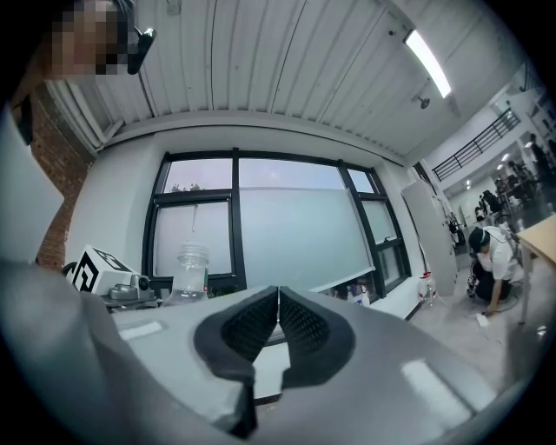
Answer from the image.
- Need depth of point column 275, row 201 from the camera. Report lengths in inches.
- ~59.2 inches
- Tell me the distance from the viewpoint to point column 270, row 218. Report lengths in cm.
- ~141.1 centimetres
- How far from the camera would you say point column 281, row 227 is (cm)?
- ~140.9 centimetres
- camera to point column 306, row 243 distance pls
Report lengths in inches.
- ~55.8 inches
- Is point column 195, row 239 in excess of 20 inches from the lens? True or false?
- True
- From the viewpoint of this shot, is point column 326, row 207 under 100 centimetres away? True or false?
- False
